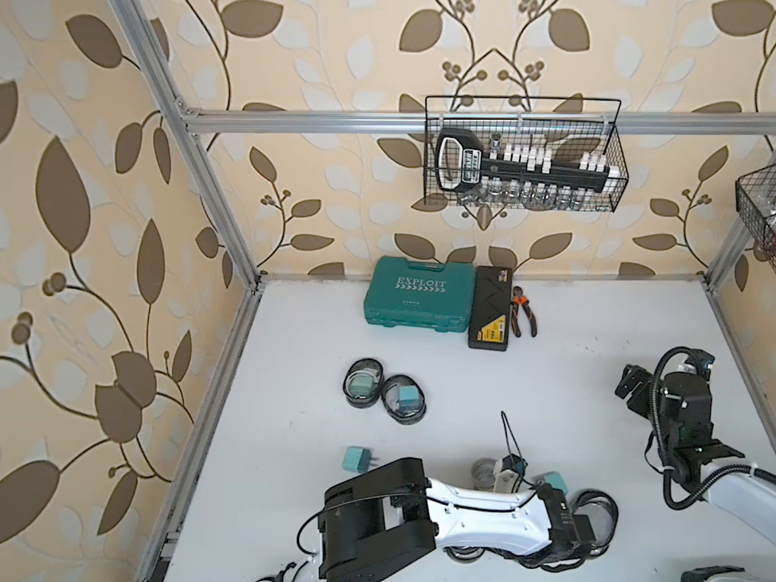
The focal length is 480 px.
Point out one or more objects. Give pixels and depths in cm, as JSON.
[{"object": "green plastic tool case", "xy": [400, 292], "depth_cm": 114.2}, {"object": "orange black pliers", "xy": [520, 302], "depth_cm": 116.9}, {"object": "black socket set holder", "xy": [462, 160], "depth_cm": 85.6}]
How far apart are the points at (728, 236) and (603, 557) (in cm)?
80.8
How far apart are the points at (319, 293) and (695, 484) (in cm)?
91.9
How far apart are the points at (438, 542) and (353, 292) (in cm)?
83.2
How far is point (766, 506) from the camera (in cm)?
52.6
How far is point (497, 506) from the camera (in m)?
0.541
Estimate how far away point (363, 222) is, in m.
1.138
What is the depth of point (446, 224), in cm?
114.6
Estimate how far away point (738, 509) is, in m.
0.579
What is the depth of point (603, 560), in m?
0.810
